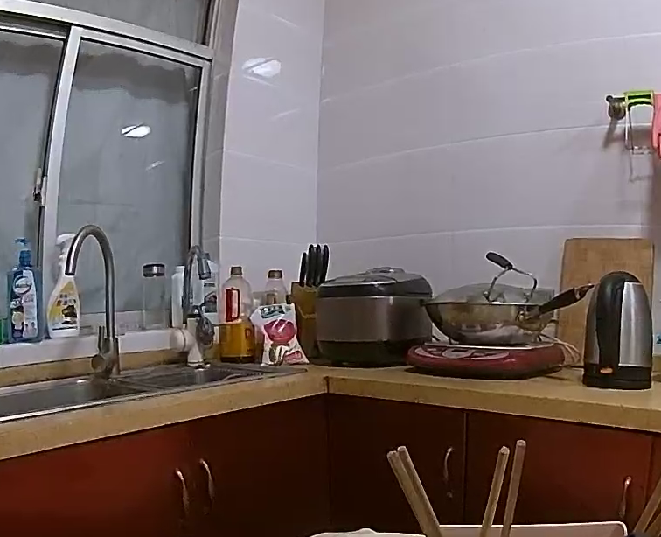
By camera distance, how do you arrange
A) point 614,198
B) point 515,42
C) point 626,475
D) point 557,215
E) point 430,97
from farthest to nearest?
point 430,97 → point 515,42 → point 557,215 → point 614,198 → point 626,475

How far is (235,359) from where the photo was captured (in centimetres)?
148.6

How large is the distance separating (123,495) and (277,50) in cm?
165.3

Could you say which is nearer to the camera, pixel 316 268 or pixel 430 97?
pixel 316 268

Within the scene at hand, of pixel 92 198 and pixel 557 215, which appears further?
pixel 92 198

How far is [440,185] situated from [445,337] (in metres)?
0.572

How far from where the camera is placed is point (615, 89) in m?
1.322

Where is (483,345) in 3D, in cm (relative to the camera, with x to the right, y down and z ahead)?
(33.8, 16.5, 114.9)

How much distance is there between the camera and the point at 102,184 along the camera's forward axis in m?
1.618

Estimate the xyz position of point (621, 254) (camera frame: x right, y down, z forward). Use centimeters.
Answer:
(75.0, -6.9, 126.4)

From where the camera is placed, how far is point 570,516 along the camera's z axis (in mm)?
791

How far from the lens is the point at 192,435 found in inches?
36.30

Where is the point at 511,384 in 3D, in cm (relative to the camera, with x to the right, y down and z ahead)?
(35.6, 22.3, 99.8)

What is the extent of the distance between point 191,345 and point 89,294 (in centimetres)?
33.4

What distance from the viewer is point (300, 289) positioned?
5.157ft

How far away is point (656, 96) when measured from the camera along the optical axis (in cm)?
116.0

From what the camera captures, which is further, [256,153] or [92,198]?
[256,153]

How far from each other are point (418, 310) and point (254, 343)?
0.459 meters

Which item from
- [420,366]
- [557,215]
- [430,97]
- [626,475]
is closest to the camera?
[626,475]

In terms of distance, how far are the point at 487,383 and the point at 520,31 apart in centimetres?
116.7

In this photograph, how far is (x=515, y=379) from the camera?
106.1 centimetres

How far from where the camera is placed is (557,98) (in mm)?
1442

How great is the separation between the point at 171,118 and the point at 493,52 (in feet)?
3.600
